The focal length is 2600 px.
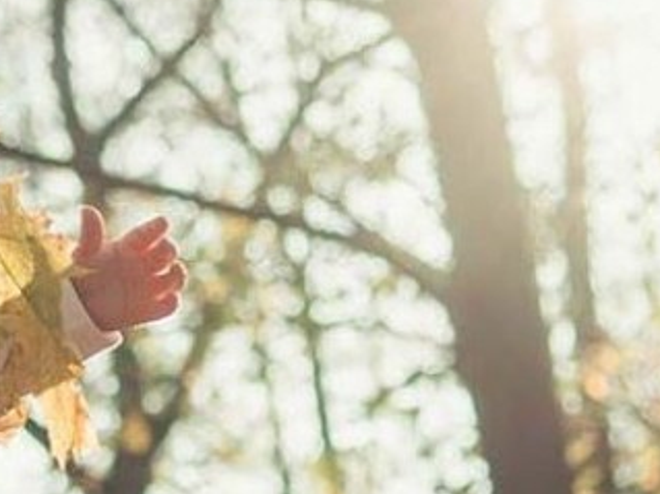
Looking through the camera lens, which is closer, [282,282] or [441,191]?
[441,191]

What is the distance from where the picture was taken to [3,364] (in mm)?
1707

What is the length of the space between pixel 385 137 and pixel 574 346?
1.32 metres

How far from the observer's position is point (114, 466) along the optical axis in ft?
28.4

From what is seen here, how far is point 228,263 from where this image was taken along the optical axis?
725cm

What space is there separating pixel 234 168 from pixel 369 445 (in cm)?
124

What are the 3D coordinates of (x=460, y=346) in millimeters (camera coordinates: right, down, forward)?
(245, 188, 4949)

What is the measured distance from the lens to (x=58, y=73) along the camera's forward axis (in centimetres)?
764

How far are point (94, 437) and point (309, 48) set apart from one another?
5.62 m

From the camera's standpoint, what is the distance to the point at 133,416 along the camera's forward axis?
8108 millimetres

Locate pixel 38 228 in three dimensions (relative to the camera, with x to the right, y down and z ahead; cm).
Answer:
(-19, -1, 173)

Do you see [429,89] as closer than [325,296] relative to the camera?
Yes

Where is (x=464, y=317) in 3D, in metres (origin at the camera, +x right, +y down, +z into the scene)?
(0.24, 0.13, 4.79)

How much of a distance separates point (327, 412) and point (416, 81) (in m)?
3.31

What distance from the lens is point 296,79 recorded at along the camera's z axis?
7.38 m

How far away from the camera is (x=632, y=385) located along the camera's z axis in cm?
726

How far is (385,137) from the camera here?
7.32 metres

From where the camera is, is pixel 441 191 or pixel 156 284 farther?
pixel 441 191

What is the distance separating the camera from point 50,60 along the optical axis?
306 inches

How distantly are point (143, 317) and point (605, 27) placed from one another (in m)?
5.55

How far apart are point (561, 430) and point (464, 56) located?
746 mm

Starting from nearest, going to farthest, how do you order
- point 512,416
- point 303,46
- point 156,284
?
point 156,284
point 512,416
point 303,46

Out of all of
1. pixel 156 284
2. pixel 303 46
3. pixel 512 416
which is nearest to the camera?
pixel 156 284
